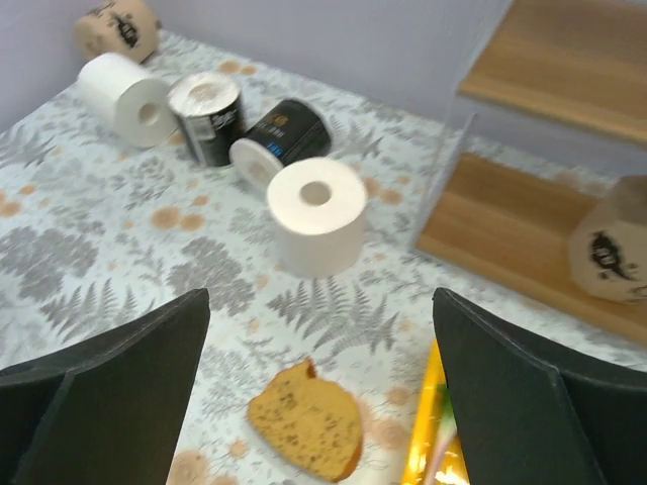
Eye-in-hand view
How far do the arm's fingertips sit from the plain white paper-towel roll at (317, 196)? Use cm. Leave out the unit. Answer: 31.7
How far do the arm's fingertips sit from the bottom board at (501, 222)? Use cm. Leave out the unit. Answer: 44.3
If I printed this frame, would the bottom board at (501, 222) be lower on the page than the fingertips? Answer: no
